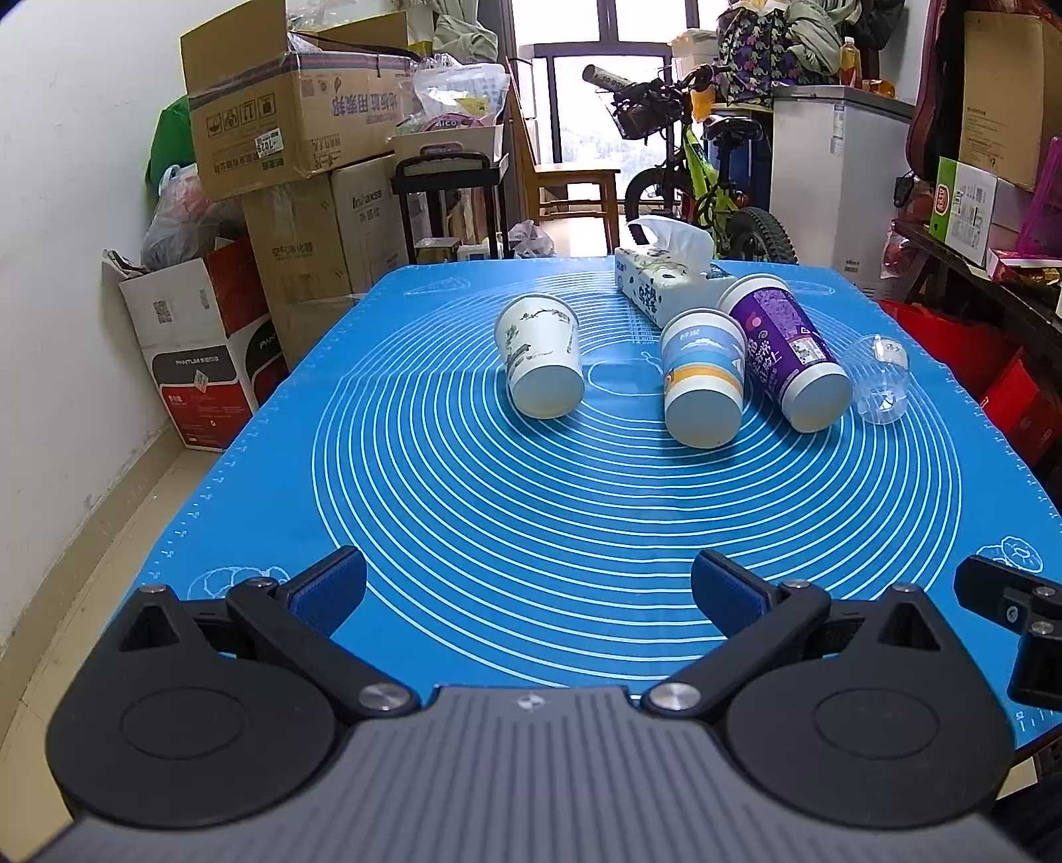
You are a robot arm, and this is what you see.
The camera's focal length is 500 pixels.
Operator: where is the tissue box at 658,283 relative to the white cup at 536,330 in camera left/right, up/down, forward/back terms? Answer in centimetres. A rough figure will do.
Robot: right 12 cm; up 7 cm; forward 10 cm
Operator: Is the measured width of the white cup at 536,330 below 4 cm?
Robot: nope
